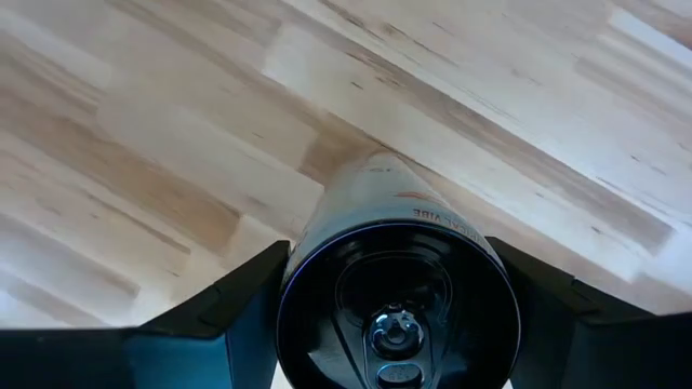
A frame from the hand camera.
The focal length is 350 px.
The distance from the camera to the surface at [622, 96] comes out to 0.208 m.
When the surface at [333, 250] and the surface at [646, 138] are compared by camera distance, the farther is the surface at [646, 138].
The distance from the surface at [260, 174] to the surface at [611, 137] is 0.223 m.
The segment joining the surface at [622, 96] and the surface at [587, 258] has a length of 0.103 m.
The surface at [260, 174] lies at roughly 0.235 m from the camera.
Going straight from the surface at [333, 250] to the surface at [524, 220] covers 0.189 m.
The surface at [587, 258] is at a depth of 0.227 m.
